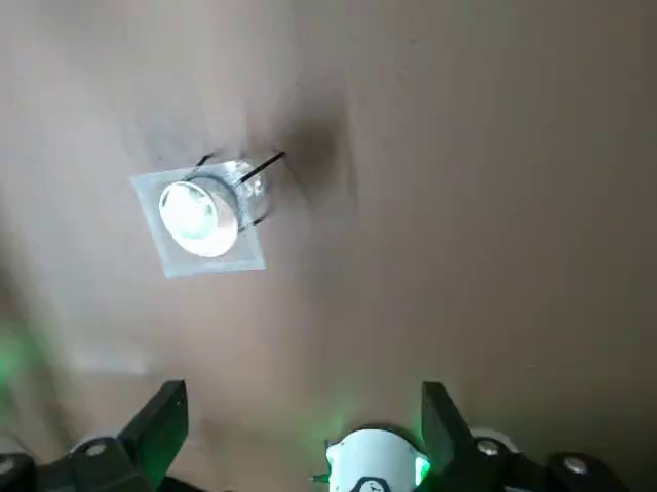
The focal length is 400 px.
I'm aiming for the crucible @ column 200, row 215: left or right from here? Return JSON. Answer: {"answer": "left"}
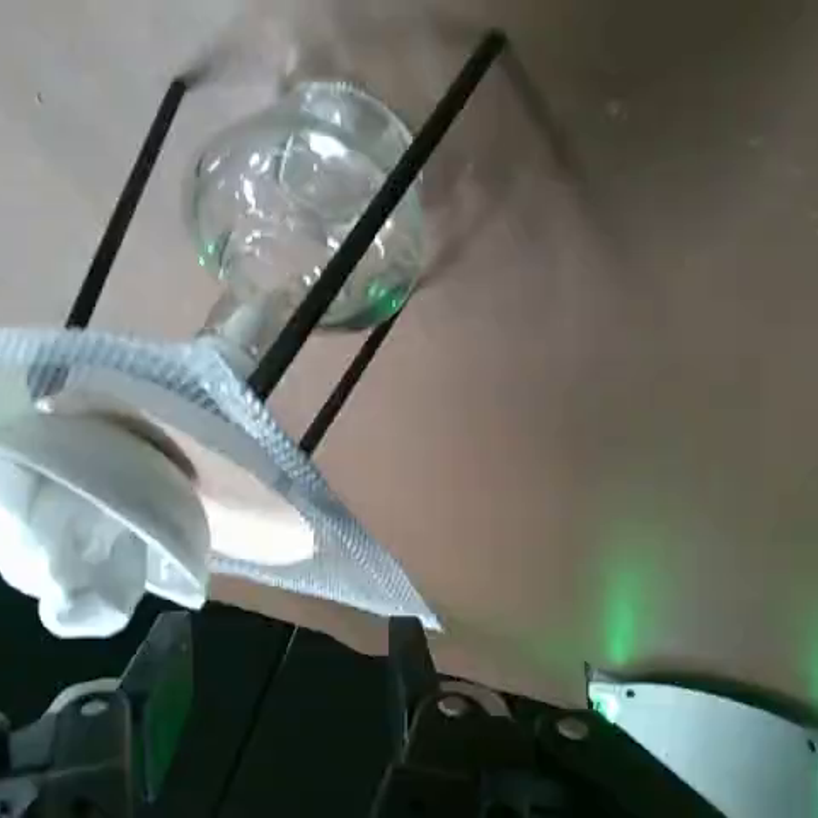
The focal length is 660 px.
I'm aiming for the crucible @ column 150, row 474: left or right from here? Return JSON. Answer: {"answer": "left"}
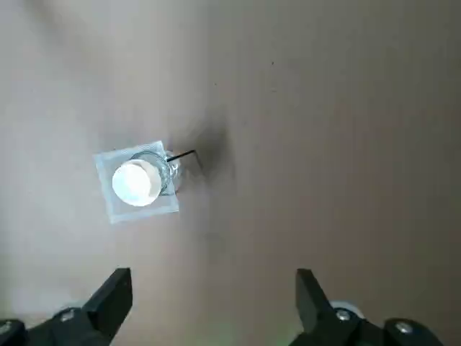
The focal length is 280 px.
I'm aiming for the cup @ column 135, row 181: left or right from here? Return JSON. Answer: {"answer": "left"}
